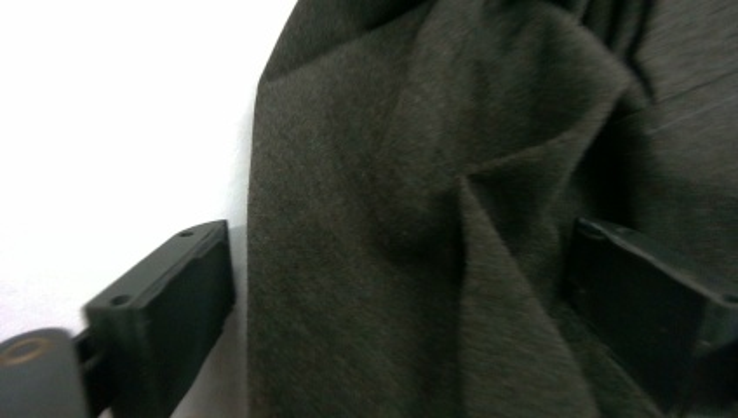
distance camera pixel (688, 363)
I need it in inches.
That's 2.5 in.
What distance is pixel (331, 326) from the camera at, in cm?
Looks like 10.0 cm.
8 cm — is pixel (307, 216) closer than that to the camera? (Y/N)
N
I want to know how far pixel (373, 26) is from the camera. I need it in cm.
I'd estimate 12.8 cm.
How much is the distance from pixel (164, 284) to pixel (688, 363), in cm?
It comes to 9.3 cm.
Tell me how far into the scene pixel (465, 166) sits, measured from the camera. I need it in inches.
5.1 in or so.
